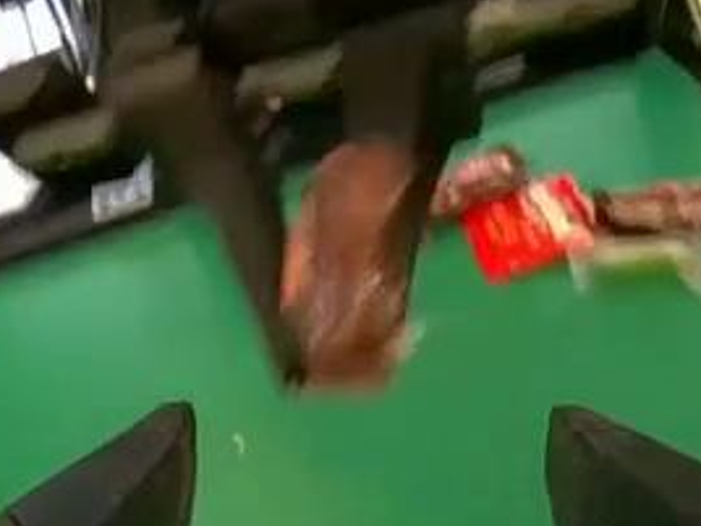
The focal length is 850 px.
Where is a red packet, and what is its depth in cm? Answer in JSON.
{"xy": [524, 228], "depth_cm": 50.0}
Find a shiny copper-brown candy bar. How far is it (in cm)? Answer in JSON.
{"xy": [673, 205], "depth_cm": 45.8}
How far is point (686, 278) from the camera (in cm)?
43.9
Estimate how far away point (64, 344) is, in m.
0.574
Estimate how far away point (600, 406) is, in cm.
39.8
